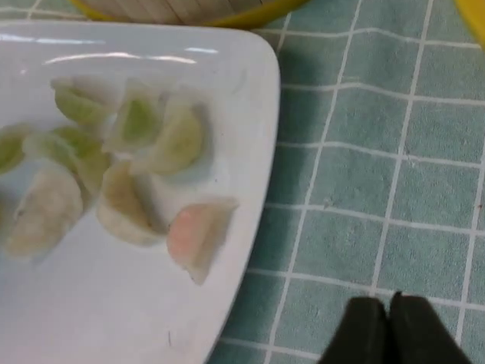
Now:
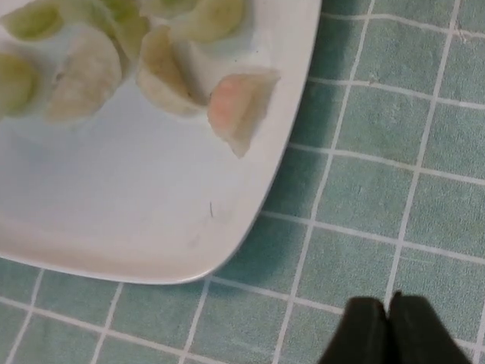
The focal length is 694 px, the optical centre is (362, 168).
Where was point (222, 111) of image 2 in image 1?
[182, 240]
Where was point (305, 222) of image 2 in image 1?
[264, 347]
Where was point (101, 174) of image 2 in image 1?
[60, 307]
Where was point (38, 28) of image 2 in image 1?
[1, 162]
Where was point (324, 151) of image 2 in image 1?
[281, 275]
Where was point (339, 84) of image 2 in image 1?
[295, 208]
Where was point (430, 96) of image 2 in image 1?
[382, 218]
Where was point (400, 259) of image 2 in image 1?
out of view
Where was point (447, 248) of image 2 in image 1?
out of view
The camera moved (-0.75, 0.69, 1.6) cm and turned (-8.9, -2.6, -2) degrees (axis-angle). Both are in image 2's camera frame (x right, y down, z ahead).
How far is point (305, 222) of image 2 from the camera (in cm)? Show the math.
Match in image 1: (264, 347)
Lens distortion: small
Without the rotation = (264, 347) rotated by (8.9, 2.6, 2) degrees = (294, 232)
Disparity in x = 294 - 305 = -11 px
Pixels from centre = 294 - 362 = -68 px
Depth = (focal length * move right - pixels from centre * move ahead) / disparity = (694 * (-0.75) - (-68) * 1.6) / (-11) = (-520.5 - (-108.8)) / (-11) = -411.7 / (-11) = 37.4 cm
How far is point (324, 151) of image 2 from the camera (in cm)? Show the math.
Match in image 1: (281, 275)
Lens distortion: small
Without the rotation = (281, 275) rotated by (8.9, 2.6, 2) degrees = (312, 164)
Disparity in y = 164 - 151 = 13 px
Pixels from centre = 164 - 168 = -4 px
Depth = (focal length * move down - pixels from centre * move ahead) / disparity = (694 * 0.69 - (-4) * 1.6) / 13 = (478.86 - (-6.4)) / 13 = 485.26 / 13 = 37.3 cm
